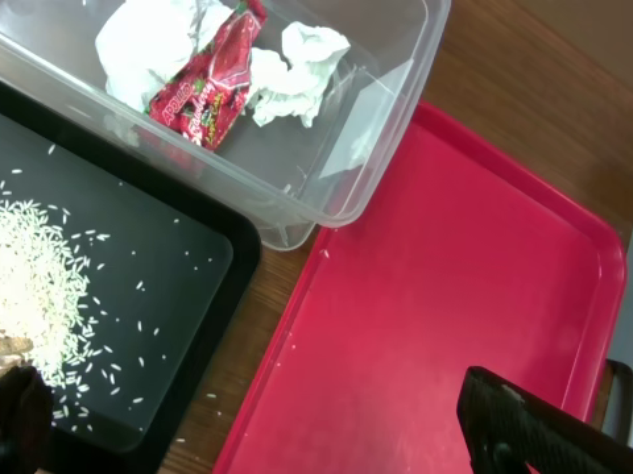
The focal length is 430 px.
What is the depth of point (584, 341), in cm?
39.6
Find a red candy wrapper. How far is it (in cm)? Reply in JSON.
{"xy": [197, 105], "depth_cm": 30.0}
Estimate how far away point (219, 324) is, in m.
0.290
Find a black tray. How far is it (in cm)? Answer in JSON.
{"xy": [182, 245], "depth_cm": 30.9}
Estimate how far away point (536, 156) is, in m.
0.410
